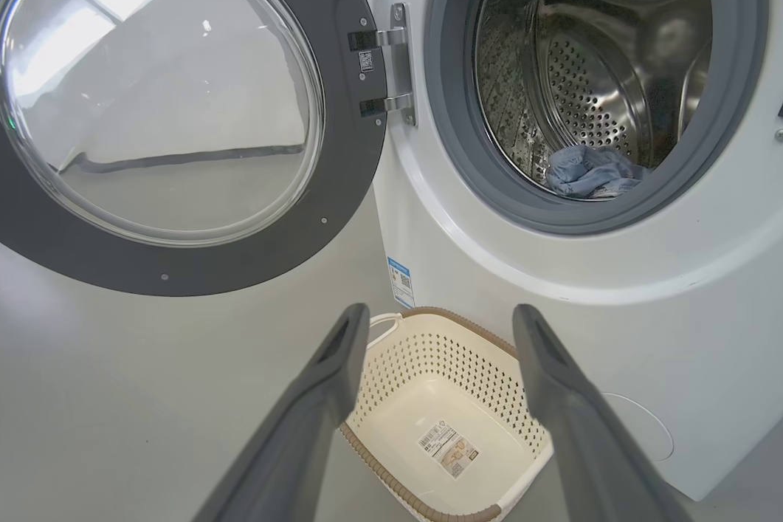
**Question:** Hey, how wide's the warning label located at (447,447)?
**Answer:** 4.7 cm.

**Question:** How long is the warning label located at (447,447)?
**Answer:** 6.9 cm.

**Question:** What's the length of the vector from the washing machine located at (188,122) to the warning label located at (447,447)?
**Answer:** 48.8 cm.

